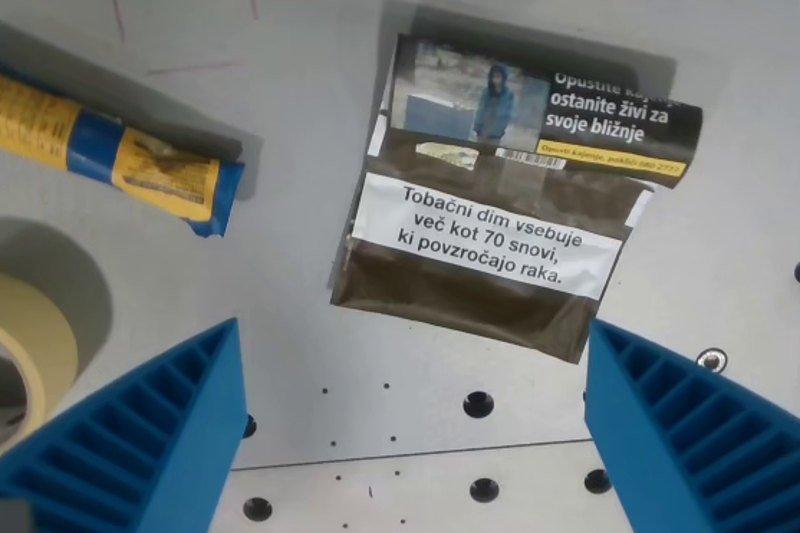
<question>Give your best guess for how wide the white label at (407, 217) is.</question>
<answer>3.4 cm</answer>
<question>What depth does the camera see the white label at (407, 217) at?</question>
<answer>45.3 cm</answer>
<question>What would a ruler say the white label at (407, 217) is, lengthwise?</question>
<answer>13.8 cm</answer>
